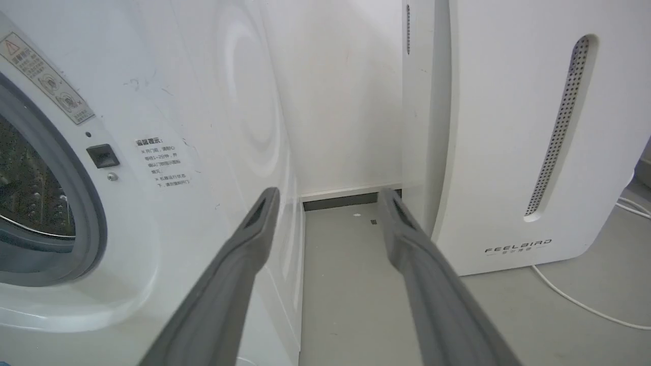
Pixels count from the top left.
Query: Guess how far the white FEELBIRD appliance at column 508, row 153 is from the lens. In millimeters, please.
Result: 394 millimeters
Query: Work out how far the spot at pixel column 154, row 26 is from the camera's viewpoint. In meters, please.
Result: 0.173 meters
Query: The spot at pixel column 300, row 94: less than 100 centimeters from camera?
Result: yes
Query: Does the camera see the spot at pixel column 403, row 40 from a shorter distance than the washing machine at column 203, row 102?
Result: no
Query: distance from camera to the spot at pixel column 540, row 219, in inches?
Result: 18.8 inches
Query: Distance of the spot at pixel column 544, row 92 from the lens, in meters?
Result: 0.345 meters
